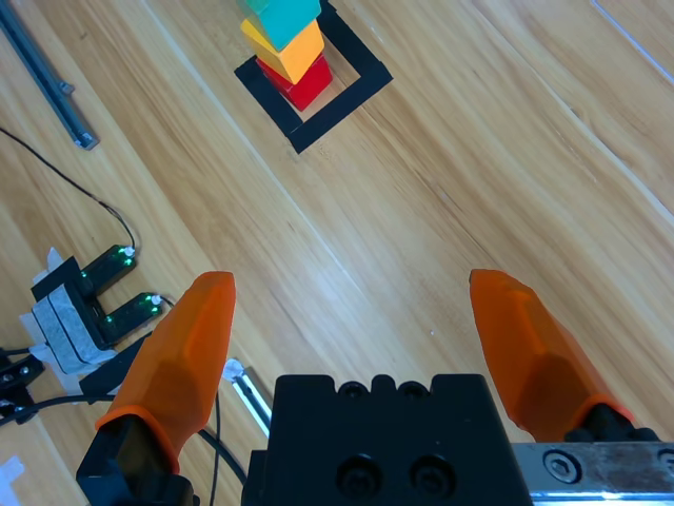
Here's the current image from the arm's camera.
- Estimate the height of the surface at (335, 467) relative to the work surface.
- 27.0 centimeters.
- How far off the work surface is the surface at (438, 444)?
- 26.4 centimeters.
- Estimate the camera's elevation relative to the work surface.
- 33.8 centimeters.
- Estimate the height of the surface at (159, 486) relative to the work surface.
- 26.2 centimeters.
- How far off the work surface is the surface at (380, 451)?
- 26.7 centimeters.
